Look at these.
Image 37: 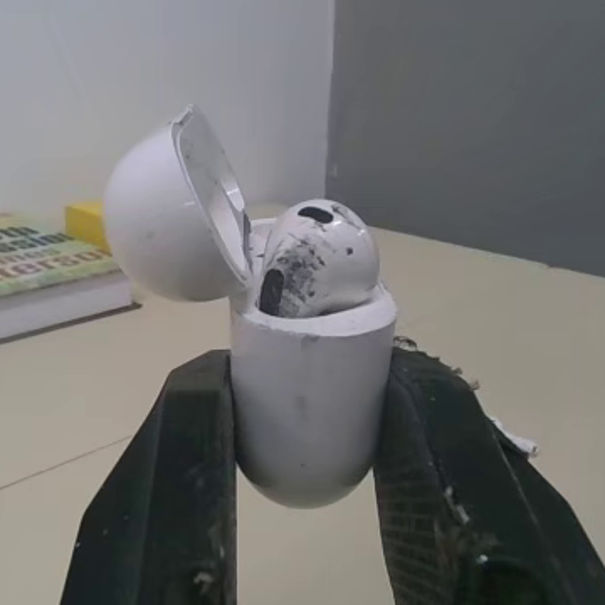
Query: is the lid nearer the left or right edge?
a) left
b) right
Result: a
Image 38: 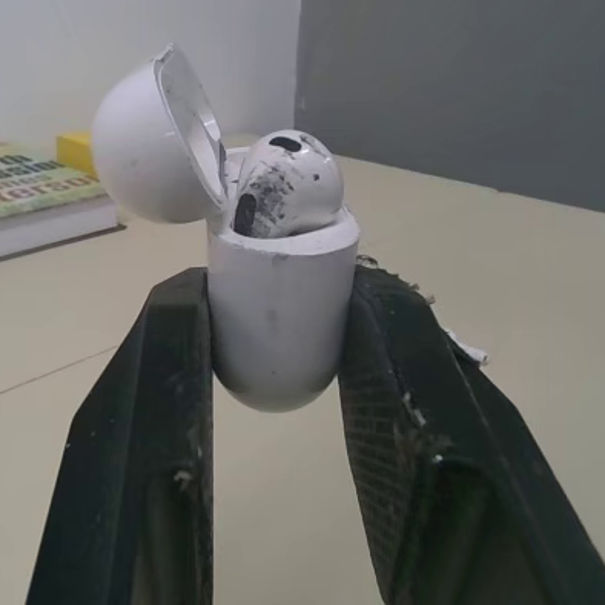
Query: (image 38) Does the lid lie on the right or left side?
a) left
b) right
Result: a
